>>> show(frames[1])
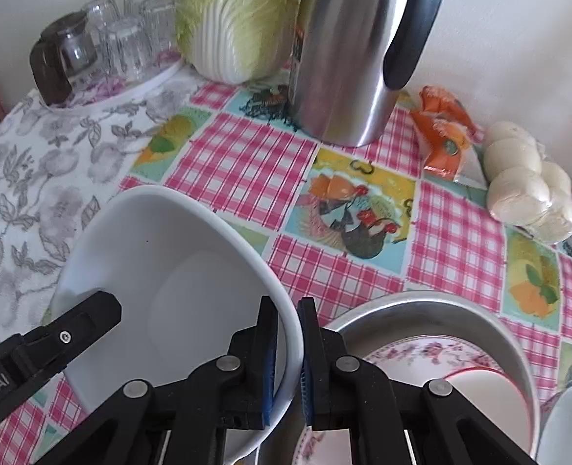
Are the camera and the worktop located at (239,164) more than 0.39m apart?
no
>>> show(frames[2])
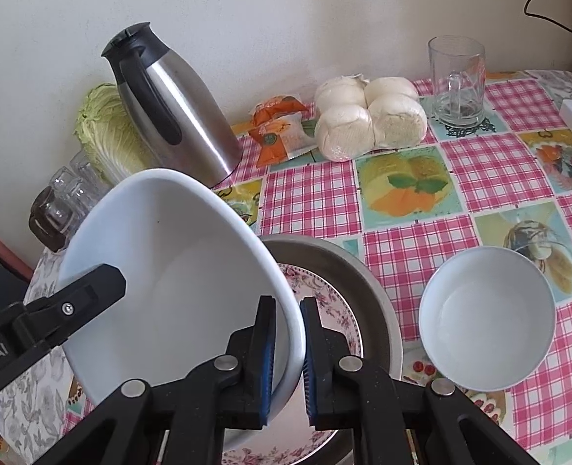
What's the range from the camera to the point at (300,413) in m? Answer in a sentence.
Seen from the camera, the point at (300,413) lies at a depth of 0.203m.
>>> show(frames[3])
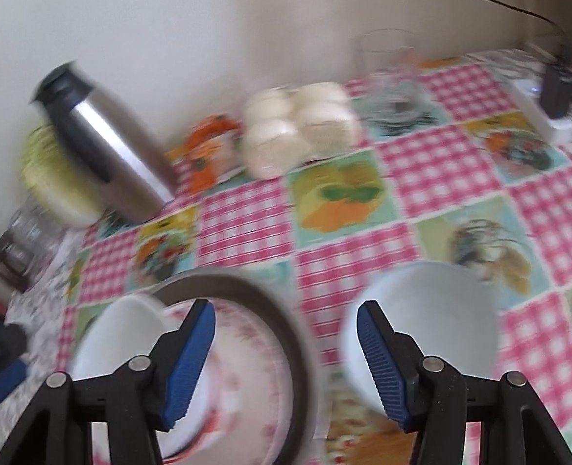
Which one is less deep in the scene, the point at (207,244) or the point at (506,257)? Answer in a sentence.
Comparing the point at (207,244) and the point at (506,257), the smaller distance from the camera belongs to the point at (506,257).
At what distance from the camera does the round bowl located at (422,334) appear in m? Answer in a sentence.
Measured from the camera, the round bowl located at (422,334) is 0.209m away.
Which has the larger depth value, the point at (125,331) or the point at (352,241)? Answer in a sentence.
Ranking the point at (125,331) and the point at (352,241) by depth, the farther comes out as the point at (352,241).
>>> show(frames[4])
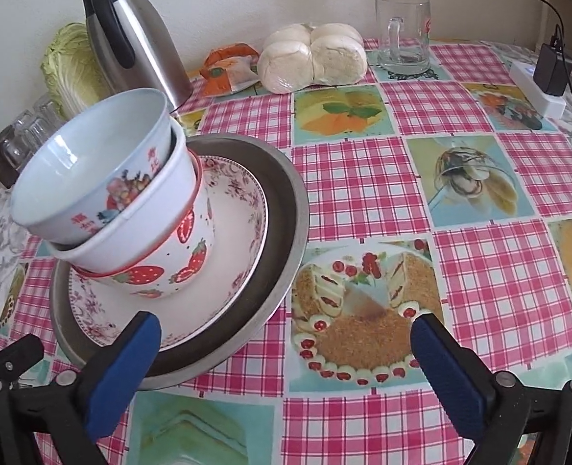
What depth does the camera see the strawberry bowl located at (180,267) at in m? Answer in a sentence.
The distance from the camera to the strawberry bowl located at (180,267) is 0.175m.
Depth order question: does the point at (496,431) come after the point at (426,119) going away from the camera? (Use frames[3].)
no
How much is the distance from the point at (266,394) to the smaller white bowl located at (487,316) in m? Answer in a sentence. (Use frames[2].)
The estimated distance from the smaller white bowl located at (487,316) to the point at (266,394) is 0.216m.
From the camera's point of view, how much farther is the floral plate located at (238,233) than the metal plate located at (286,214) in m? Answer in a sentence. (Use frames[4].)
From the viewpoint, the floral plate located at (238,233) is farther than the metal plate located at (286,214) by approximately 0.031m.
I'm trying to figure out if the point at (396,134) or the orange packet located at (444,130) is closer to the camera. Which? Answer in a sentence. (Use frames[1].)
Weighing the point at (396,134) against the orange packet located at (444,130) for camera distance, the nearer is the orange packet located at (444,130).
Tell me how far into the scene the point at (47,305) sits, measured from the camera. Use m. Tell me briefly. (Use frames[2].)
The point at (47,305) is at a depth of 0.086m.
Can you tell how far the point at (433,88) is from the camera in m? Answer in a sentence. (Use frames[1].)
The image puts the point at (433,88) at a depth of 0.334m.
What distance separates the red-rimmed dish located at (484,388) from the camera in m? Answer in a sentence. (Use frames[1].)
Measured from the camera, the red-rimmed dish located at (484,388) is 0.134m away.
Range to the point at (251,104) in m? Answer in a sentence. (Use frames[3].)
Along the camera's viewing axis, the point at (251,104) is 0.389m out.
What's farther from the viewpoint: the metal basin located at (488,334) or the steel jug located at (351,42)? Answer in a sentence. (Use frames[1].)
Of the two, the metal basin located at (488,334) and the steel jug located at (351,42), the farther is the steel jug.
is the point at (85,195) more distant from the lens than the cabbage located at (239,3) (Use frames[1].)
yes
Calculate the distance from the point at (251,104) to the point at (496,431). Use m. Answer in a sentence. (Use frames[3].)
Measured in 3D, the distance from the point at (251,104) to the point at (496,431) is 0.421m.
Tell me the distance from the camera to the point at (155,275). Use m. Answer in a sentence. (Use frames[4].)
As far as I can tell, the point at (155,275) is 0.163m from the camera.
